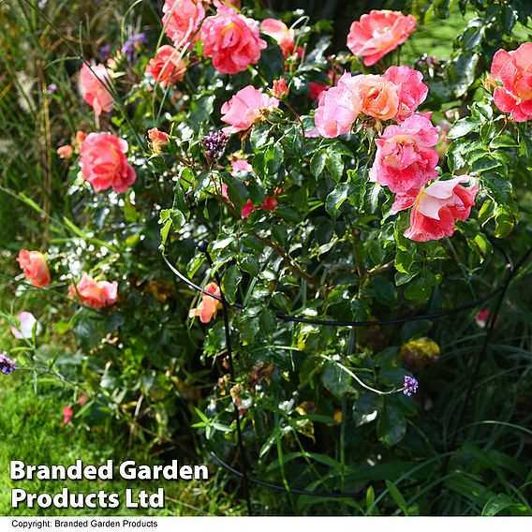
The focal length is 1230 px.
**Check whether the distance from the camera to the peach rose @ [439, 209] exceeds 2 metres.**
No.

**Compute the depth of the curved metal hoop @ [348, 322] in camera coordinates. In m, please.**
1.40 metres.

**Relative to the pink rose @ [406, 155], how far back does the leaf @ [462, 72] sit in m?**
0.32 metres.

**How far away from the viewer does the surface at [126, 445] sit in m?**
1.82 metres.

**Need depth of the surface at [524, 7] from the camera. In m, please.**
1.44 metres.

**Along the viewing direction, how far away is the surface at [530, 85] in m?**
1.23 metres.

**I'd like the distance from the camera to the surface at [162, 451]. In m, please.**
1.78 metres.

